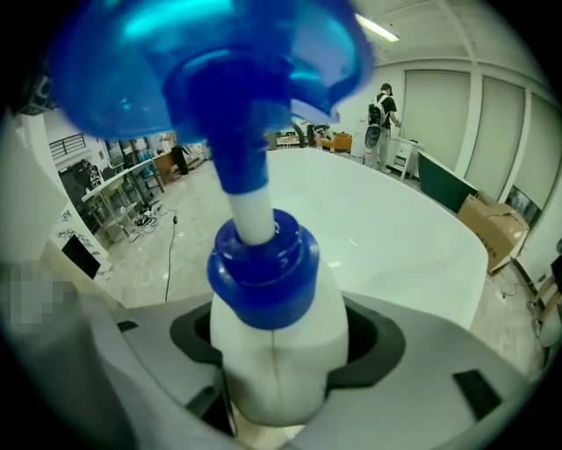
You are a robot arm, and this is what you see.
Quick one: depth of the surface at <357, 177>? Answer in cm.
74.3 centimetres

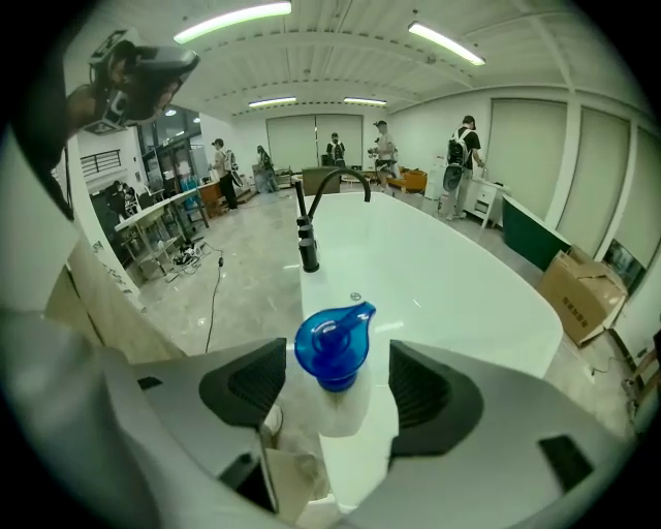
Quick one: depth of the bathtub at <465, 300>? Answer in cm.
57.8 centimetres

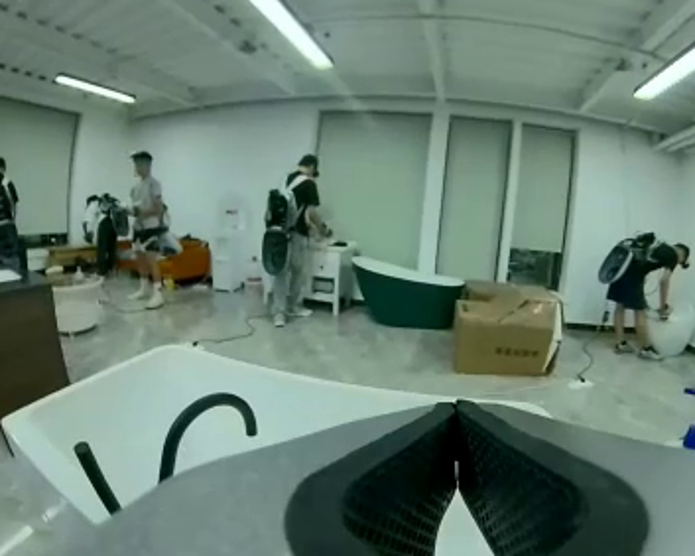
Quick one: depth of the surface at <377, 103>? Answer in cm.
339.7 centimetres

